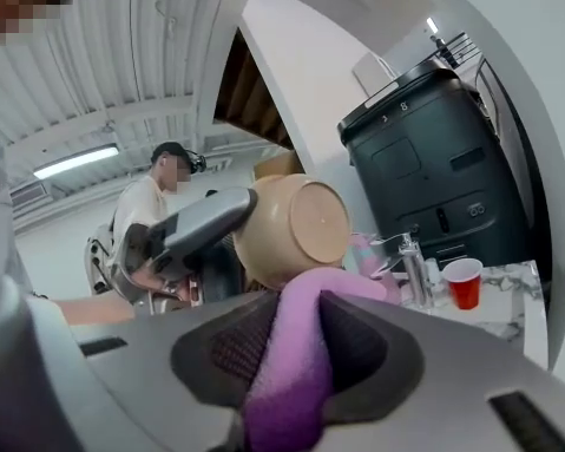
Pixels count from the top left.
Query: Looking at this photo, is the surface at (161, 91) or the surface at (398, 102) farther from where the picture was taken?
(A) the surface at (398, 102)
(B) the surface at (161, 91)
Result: (B) the surface at (161, 91)
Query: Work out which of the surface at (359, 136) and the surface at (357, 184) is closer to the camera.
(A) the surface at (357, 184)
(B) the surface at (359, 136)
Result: (B) the surface at (359, 136)
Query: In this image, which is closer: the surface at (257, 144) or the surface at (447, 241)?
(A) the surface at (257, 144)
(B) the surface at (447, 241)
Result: (B) the surface at (447, 241)
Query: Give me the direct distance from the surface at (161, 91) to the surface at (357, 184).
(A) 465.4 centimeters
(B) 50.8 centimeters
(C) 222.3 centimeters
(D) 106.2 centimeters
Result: (C) 222.3 centimeters
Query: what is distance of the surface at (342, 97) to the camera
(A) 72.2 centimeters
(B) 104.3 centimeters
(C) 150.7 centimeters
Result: (B) 104.3 centimeters
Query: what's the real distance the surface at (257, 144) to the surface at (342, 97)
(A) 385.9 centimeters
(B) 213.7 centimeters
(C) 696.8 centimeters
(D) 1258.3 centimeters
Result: (B) 213.7 centimeters
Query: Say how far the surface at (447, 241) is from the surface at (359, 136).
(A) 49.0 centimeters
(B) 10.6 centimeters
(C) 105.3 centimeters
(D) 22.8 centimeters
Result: (A) 49.0 centimeters
